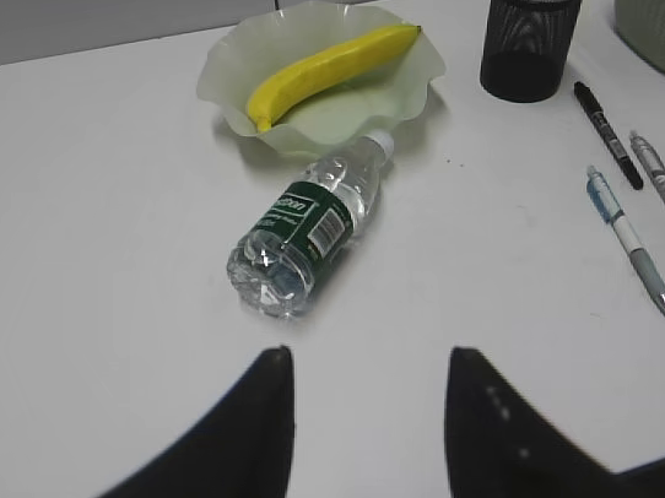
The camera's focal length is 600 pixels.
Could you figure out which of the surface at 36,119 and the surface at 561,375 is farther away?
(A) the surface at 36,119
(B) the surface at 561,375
(A) the surface at 36,119
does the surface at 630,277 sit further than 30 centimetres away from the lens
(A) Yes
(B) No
(A) Yes
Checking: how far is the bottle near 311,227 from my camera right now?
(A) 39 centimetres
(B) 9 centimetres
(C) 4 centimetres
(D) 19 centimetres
(A) 39 centimetres
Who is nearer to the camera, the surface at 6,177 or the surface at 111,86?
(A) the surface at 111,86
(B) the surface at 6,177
(B) the surface at 6,177
